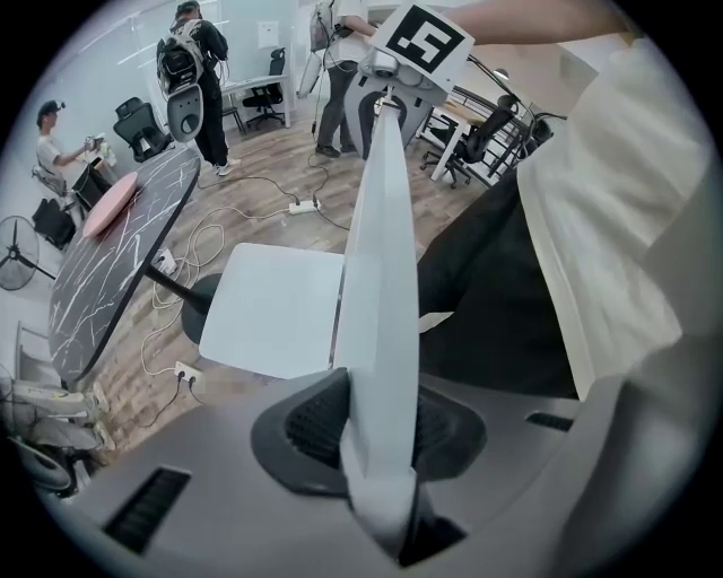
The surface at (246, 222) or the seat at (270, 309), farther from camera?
surface at (246, 222)
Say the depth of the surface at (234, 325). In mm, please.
383
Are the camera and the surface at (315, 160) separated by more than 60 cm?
yes
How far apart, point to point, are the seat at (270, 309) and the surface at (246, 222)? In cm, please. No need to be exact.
99
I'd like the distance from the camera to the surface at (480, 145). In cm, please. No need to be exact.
118
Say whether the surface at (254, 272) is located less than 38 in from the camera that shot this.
yes
